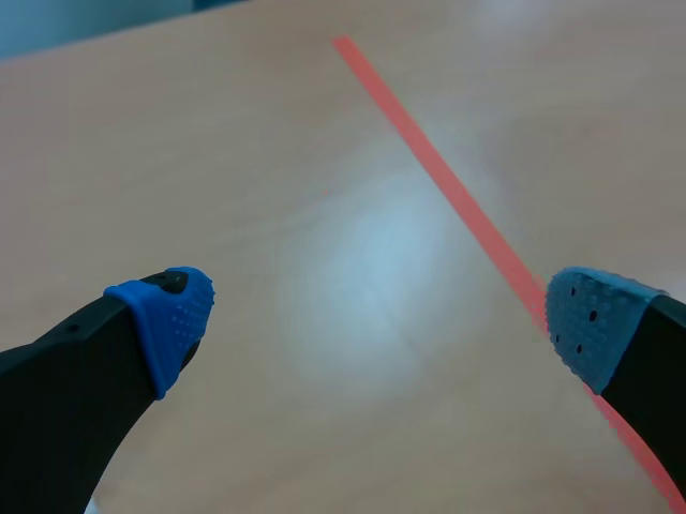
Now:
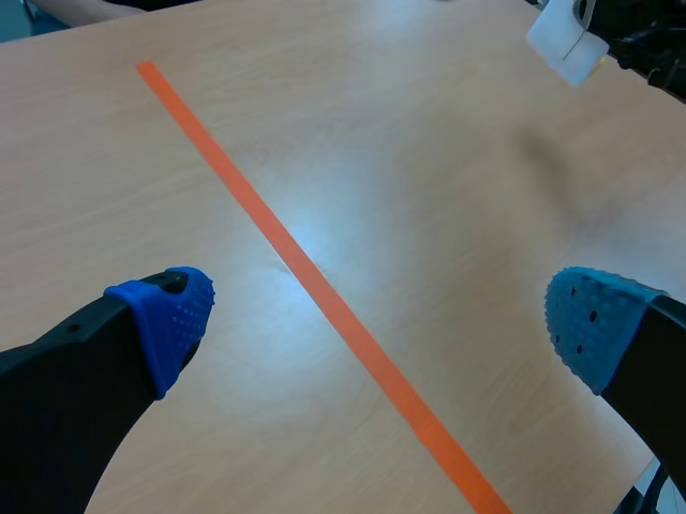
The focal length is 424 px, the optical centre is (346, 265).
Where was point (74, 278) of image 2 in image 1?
[278, 295]
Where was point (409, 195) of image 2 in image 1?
[662, 223]
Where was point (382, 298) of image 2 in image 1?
hidden
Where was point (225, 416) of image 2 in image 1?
[460, 491]
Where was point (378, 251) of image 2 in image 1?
hidden
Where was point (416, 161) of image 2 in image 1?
[666, 177]
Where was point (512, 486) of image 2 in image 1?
out of view
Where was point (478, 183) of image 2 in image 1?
out of view
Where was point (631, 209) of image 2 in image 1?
out of view
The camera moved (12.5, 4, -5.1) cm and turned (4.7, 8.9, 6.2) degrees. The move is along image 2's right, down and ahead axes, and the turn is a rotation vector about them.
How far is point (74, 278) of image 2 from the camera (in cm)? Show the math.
Same point in image 1: (278, 295)
Lens distortion: small
Without the rotation = (278, 295) rotated by (-4.7, -8.9, -6.2) degrees = (213, 343)
Disparity in x = 213 − 74 = 139 px
Pixels from centre = 213 − 346 = -133 px
Depth = (focal length × move right − pixels from centre × move ahead) / disparity = (424 × 12.5 − (-133) × (-5.1)) / 139 = (5300 − 678.3) / 139 = 4621.7 / 139 = 33.2 cm
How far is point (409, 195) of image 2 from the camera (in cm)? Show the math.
Same point in image 1: (662, 223)
Lens distortion: small
Without the rotation = (662, 223) rotated by (-4.7, -8.9, -6.2) degrees = (564, 233)
Disparity in x = 564 − 409 = 155 px
Pixels from centre = 564 − 346 = 218 px
Depth = (focal length × move right − pixels from centre × move ahead) / disparity = (424 × 12.5 − 218 × (-5.1)) / 155 = (5300 − (-1111.8)) / 155 = 6411.8 / 155 = 41.4 cm
